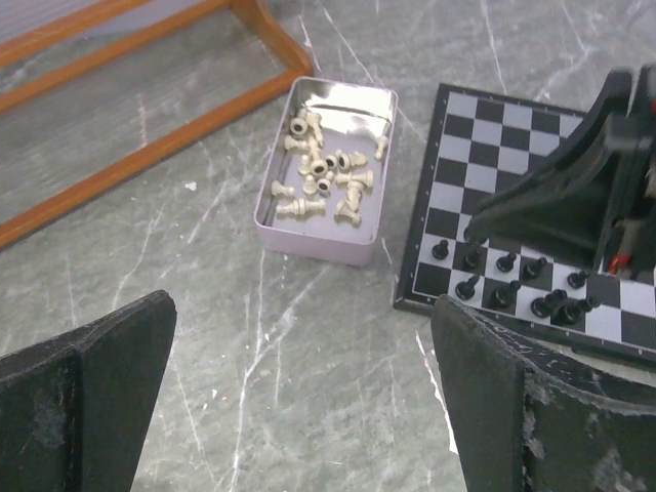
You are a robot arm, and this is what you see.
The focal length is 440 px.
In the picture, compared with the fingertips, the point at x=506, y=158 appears higher.
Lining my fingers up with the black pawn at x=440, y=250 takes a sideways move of 12.0 cm right.
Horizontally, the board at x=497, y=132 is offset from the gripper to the right.
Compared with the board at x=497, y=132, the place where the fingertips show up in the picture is lower.
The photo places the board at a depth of 49.3 cm.
